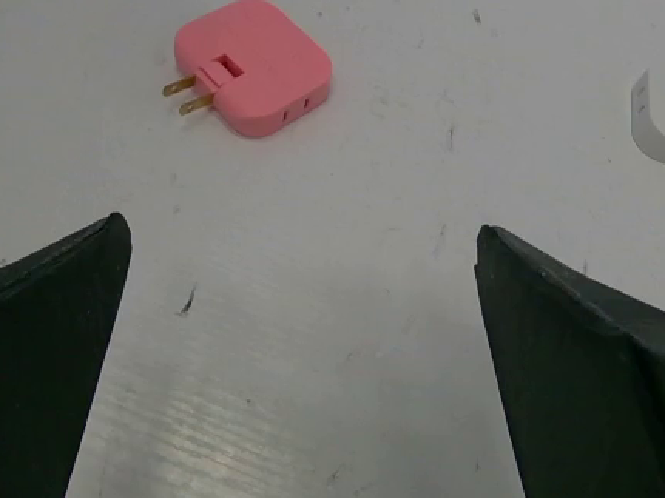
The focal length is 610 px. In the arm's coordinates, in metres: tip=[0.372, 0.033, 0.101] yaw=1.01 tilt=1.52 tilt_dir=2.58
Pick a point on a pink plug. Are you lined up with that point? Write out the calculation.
Pink plug: pixel (256, 68)
Going straight down, the gripper lands at: (268, 354)
Error right in the picture ≈ -0.016 m
Error up in the picture ≈ 0.123 m
Picture right, in the arm's axes = (cos(yaw), sin(yaw)) = (cos(1.01), sin(1.01)) = (0.532, 0.847)
Picture up, in the arm's axes = (-sin(yaw), cos(yaw)) = (-0.847, 0.532)
Move = error right × picture right + error up × picture up = -0.016 × (0.532, 0.847) + 0.123 × (-0.847, 0.532) = (-0.113, 0.052) m
Target = tip + move = (0.372, 0.033) + (-0.113, 0.052) = (0.259, 0.085) m
Length of the move = √((-0.113)² + 0.052²) = 0.124 m
Lined up (within 0.02 m)? 0.124 ≥ 0.02, so no
